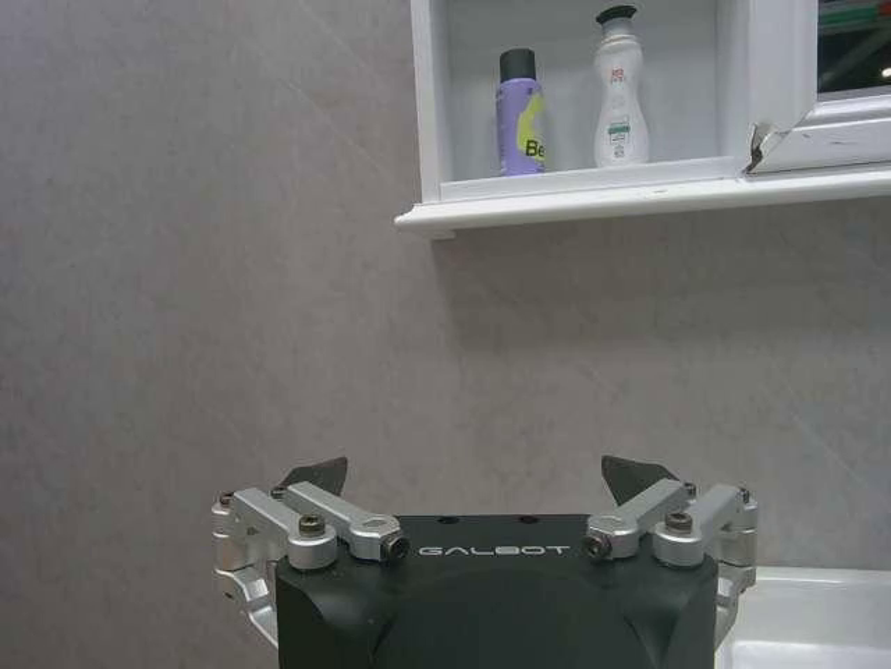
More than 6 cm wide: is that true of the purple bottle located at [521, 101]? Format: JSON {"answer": false}
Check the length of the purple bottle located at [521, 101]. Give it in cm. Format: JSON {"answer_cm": 11}
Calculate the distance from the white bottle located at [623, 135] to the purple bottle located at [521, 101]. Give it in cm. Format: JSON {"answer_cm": 10}
